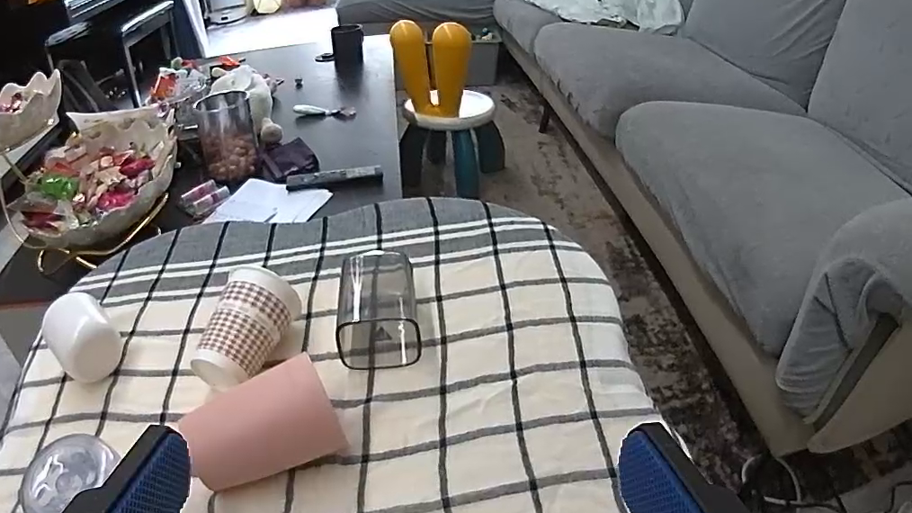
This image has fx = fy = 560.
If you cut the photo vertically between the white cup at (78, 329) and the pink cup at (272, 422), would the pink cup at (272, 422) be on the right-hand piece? Yes.
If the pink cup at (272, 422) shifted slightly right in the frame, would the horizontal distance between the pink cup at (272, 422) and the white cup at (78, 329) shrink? No.
